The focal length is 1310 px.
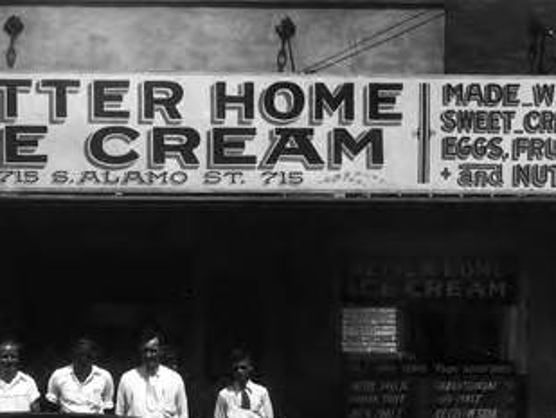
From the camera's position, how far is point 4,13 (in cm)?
1290

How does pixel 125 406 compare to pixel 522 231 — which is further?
pixel 522 231

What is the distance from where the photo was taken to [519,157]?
457 inches

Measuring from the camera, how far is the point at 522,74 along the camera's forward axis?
12872 mm

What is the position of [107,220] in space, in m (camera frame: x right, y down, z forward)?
(-1.65, 0.11, 12.54)

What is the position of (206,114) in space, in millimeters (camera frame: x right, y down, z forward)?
(-623, -817, 11328)

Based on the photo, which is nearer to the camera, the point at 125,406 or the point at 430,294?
the point at 125,406

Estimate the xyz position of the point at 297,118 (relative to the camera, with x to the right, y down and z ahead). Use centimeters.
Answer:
(17, -79, 1143)

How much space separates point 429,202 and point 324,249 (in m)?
1.70

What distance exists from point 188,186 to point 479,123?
2.59 m

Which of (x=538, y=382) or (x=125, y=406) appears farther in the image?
(x=538, y=382)

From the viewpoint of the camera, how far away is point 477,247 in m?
13.0

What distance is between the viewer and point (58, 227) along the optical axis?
12.5 meters

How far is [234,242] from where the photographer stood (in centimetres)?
1272

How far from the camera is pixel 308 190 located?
11428 mm

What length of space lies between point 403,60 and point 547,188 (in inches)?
91.0

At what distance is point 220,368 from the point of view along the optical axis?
41.7 ft

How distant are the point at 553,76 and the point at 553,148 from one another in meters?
0.66

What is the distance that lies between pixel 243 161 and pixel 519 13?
358cm

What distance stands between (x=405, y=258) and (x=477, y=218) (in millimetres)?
791

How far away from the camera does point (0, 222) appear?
1230 cm
